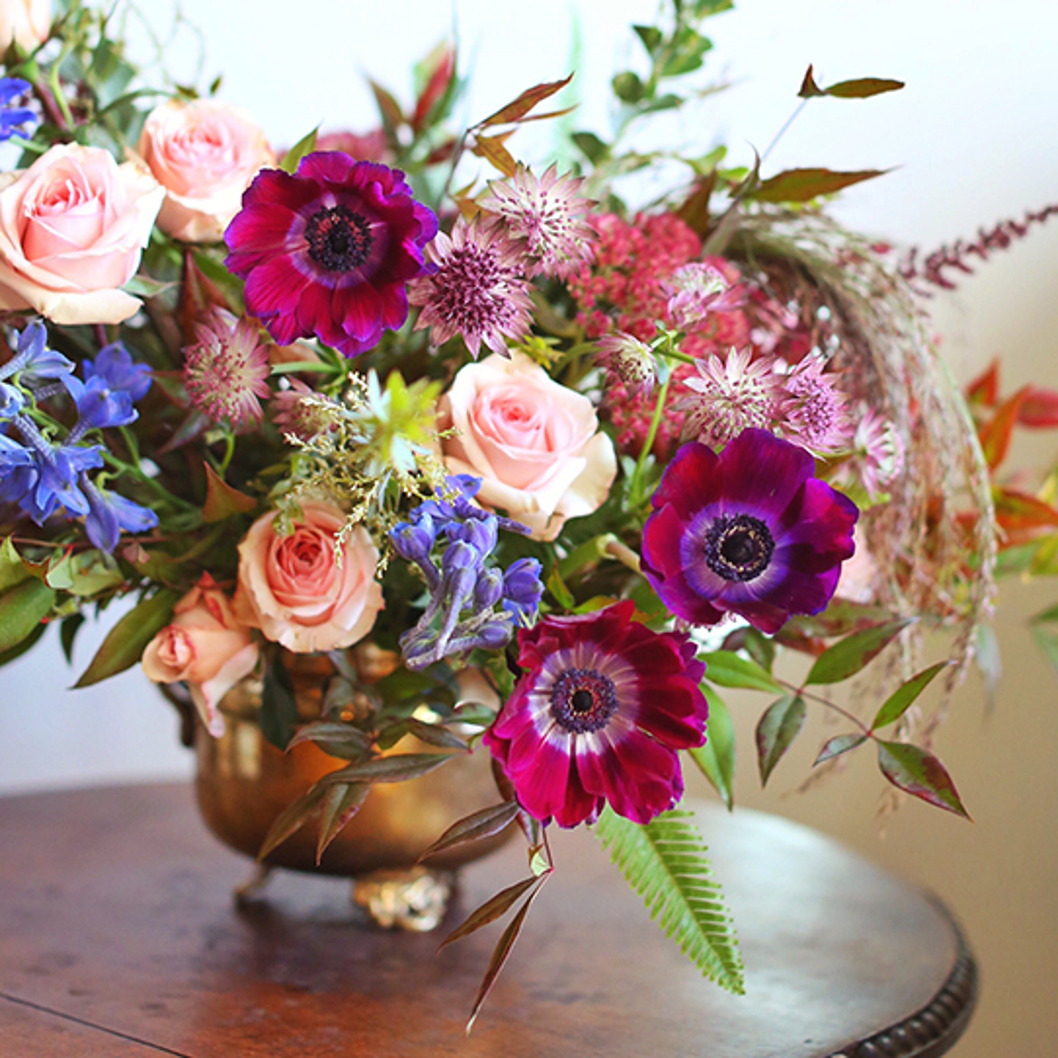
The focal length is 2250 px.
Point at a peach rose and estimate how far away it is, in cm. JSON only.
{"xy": [526, 444], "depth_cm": 79.7}
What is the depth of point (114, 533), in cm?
83.6
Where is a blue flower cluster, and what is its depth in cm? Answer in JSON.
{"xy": [463, 576], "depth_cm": 76.1}
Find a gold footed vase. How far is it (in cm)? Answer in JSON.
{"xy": [373, 832], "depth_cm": 94.4}
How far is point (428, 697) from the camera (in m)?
0.879
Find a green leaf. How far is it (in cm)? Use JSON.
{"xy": [678, 889], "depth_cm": 79.9}
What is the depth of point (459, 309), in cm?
76.1
